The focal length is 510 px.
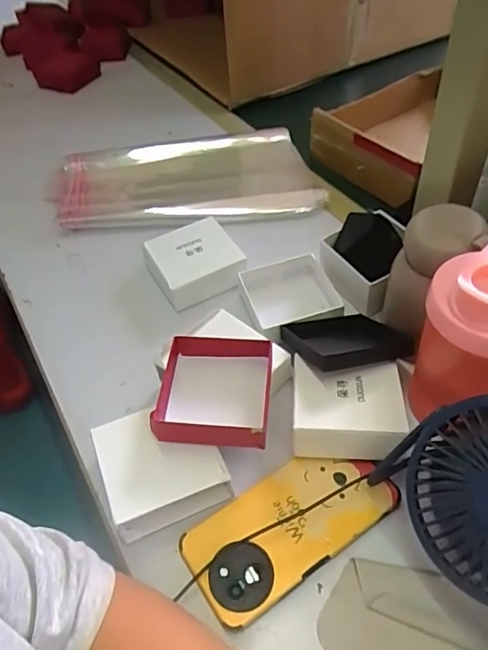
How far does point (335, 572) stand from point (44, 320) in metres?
0.416

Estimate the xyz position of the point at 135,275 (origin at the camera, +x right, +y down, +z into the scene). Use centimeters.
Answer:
(-13.2, -6.0, 61.6)

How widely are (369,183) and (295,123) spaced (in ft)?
1.035

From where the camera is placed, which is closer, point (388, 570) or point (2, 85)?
point (388, 570)

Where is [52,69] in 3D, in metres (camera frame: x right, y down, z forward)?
(-0.392, -0.523, 1.038)

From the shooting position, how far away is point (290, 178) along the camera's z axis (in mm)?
712

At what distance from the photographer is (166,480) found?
0.392 meters

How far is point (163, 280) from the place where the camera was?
0.558 metres

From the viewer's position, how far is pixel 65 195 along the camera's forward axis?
737 mm

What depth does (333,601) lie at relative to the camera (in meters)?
0.364

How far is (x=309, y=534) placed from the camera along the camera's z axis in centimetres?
38.7

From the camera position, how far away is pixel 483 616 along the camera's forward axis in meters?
0.351

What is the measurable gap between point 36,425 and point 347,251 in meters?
1.232

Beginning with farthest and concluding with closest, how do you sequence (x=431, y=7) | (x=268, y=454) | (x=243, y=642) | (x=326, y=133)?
(x=431, y=7)
(x=326, y=133)
(x=268, y=454)
(x=243, y=642)

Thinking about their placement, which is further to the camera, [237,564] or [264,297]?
[264,297]

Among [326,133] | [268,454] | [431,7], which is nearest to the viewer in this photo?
[268,454]

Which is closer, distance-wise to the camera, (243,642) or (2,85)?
(243,642)

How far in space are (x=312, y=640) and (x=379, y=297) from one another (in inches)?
12.29

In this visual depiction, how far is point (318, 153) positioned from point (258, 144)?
0.091 m

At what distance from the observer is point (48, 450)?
146.8cm

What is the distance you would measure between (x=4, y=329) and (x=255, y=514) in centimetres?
102.0

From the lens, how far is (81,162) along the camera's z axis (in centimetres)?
76.6

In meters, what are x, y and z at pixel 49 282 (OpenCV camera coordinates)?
(-0.241, -0.052, 0.628)
